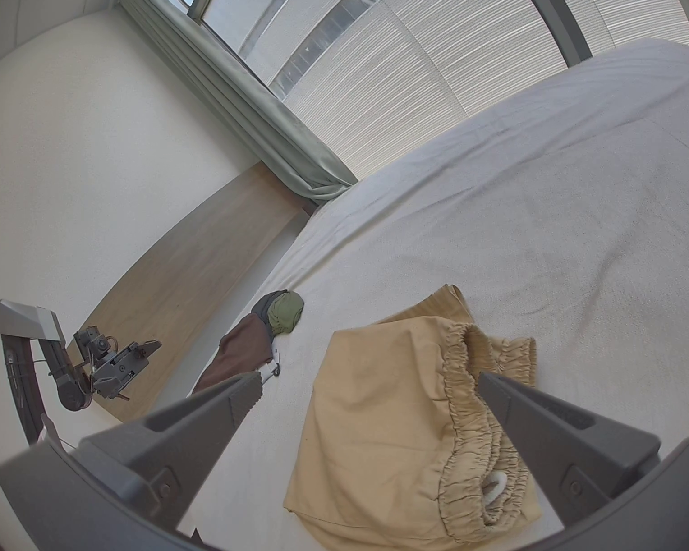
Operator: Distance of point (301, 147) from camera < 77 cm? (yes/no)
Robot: no
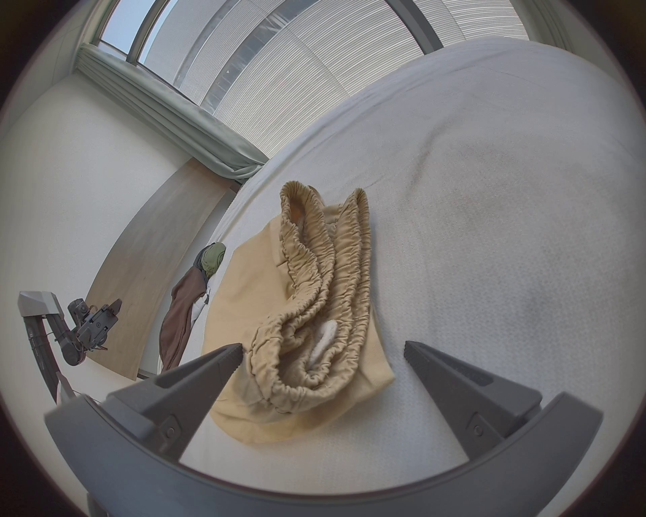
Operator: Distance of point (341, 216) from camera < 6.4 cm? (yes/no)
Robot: no
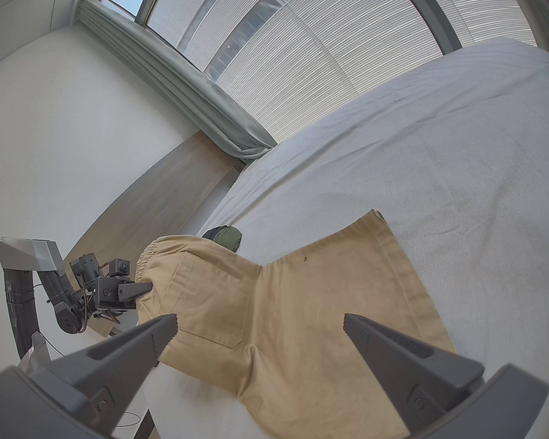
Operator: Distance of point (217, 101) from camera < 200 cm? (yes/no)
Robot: yes
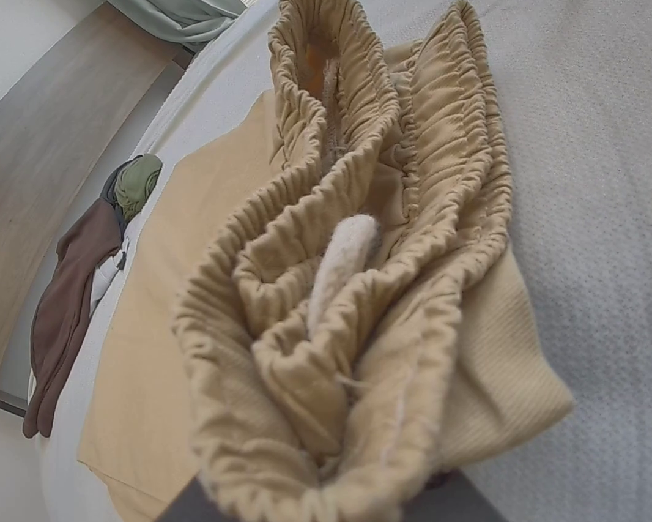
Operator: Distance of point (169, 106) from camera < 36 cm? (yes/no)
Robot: no
